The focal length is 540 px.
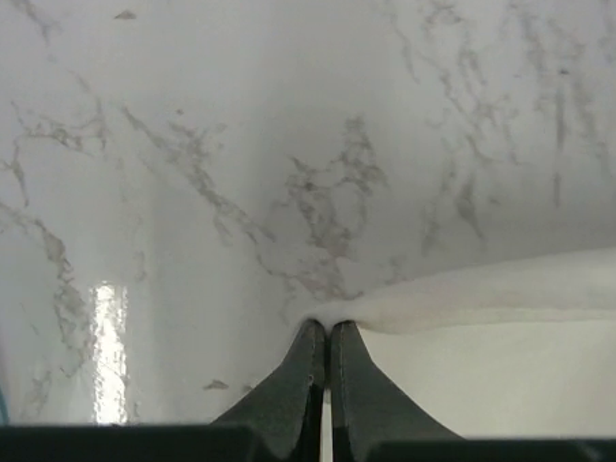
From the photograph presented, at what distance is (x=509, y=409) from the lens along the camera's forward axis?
29.1 cm

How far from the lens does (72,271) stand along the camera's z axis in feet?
1.04

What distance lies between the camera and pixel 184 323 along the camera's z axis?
1.083ft

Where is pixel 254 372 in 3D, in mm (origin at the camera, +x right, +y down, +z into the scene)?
(-34, 90, 337)

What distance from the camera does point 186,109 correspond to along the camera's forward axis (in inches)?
13.10

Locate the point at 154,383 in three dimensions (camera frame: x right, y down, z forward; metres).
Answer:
(-0.094, 0.094, 0.326)

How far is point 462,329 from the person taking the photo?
284 mm

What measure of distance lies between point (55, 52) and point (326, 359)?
0.28m

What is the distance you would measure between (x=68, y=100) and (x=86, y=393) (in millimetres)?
172

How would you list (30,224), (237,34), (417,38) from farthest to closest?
(417,38), (237,34), (30,224)

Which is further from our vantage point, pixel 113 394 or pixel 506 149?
pixel 506 149

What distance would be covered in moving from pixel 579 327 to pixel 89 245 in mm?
287

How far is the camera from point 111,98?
0.33 metres

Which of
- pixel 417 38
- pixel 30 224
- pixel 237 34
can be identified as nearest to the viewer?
pixel 30 224

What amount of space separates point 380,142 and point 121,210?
16.8 centimetres

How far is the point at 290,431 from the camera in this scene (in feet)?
0.24

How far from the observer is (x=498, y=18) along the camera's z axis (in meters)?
0.37

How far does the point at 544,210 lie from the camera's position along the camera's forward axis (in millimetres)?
379

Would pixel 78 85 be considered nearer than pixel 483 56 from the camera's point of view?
Yes

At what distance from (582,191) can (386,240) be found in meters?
0.16

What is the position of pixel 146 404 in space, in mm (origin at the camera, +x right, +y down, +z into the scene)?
(-99, 106, 325)

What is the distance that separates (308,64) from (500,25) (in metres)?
0.14

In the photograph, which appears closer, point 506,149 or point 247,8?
point 247,8
